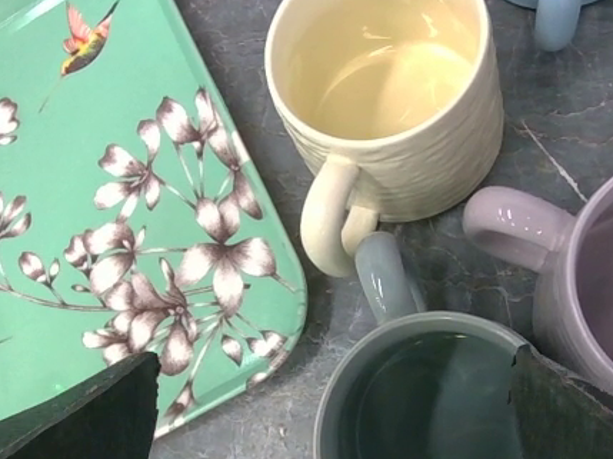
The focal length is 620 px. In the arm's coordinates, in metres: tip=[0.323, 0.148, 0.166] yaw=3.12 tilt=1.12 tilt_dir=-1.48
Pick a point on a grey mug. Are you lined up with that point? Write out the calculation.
Grey mug: at (416, 436)
Where the gripper would land if lowered straight down: (413, 397)
Offset right in the image: about 0.000 m
Offset up in the image: about -0.018 m
Image right, in the arm's axes = (cos(yaw), sin(yaw)) = (cos(3.12), sin(3.12)) = (-1.000, 0.022)
Image up, in the arm's axes = (-sin(yaw), cos(yaw)) = (-0.022, -1.000)
Move = offset right * image right + offset up * image up = 0.000 * (-1.000, 0.022) + (-0.018) * (-0.022, -1.000) = (0.000, 0.018) m
Target = tip + move = (0.323, 0.148) + (0.000, 0.018) = (0.323, 0.166) m
Length of the move = sqrt(0.000^2 + 0.018^2) = 0.018 m
Lined up (within 0.02 m)? 0.018 < 0.02, so yes
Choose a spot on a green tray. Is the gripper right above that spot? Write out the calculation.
Green tray: at (67, 222)
Where the gripper would land if lowered straight down: (413, 397)
Offset right in the image: about -0.199 m
Offset up in the image: about 0.105 m
Image right, in the arm's axes = (cos(yaw), sin(yaw)) = (cos(3.12), sin(3.12)) = (-1.000, 0.022)
Image up, in the arm's axes = (-sin(yaw), cos(yaw)) = (-0.022, -1.000)
Move = offset right * image right + offset up * image up = -0.199 * (-1.000, 0.022) + 0.105 * (-0.022, -1.000) = (0.197, -0.109) m
Target = tip + move = (0.323, 0.148) + (0.197, -0.109) = (0.520, 0.039) m
Length of the move = sqrt(0.197^2 + (-0.109)^2) = 0.225 m
Lined up (within 0.02 m)? 0.225 >= 0.02, so no
